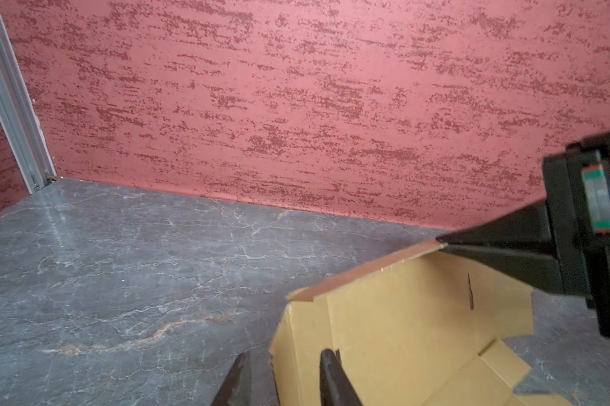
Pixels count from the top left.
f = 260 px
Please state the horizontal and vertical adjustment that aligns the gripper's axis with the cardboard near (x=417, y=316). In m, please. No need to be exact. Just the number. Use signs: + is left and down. [-0.11, 0.07]
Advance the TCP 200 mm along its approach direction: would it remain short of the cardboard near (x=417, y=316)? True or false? false
